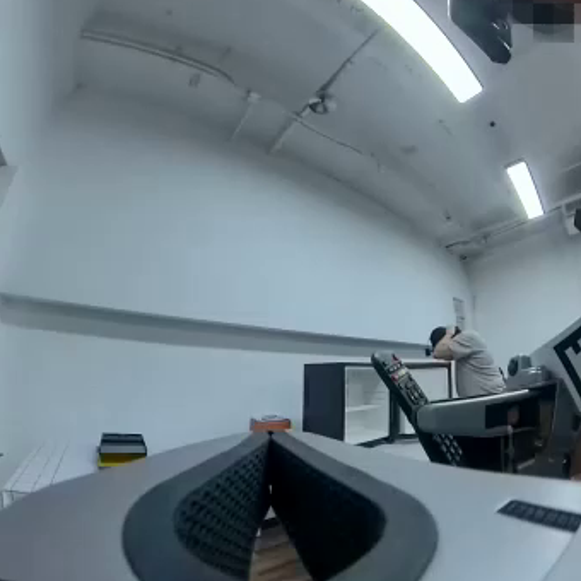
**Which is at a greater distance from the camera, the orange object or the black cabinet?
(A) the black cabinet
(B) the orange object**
(B)

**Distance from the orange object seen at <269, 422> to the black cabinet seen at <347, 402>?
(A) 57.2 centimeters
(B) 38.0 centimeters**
(A)

